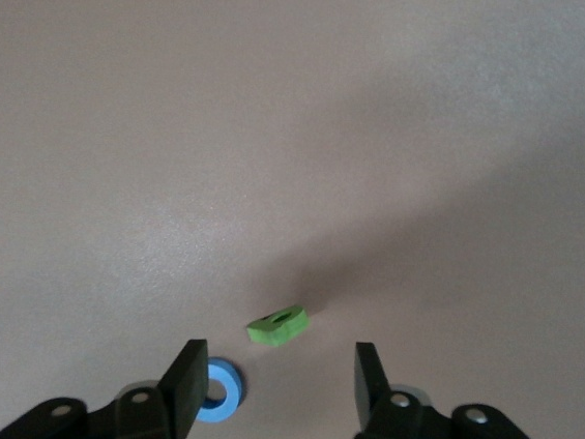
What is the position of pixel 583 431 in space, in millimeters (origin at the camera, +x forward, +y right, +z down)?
(202, 151, 110)

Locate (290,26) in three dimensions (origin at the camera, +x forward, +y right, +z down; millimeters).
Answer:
(196, -1, -94)

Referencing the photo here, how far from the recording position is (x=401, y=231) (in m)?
0.201

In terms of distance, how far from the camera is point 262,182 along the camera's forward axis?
20.6 centimetres

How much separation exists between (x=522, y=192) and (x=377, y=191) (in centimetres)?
7.1

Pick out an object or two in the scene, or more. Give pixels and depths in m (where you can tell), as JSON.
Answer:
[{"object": "green letter", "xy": [279, 325], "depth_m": 0.190}, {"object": "blue ring-shaped letter", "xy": [221, 391]}]

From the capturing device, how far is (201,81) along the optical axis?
20.3 cm

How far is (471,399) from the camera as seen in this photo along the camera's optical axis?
20.6 centimetres

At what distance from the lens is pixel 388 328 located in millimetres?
207

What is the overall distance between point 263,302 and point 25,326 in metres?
0.138

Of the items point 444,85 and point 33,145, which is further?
point 33,145

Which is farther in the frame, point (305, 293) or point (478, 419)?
point (305, 293)

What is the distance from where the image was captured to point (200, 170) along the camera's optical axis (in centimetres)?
20.9

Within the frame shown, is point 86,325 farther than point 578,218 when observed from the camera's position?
Yes

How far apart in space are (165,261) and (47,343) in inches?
3.40

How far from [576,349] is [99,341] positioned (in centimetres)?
25.3

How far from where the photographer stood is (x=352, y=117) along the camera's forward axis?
0.197 metres

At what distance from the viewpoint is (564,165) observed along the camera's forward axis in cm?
18.9
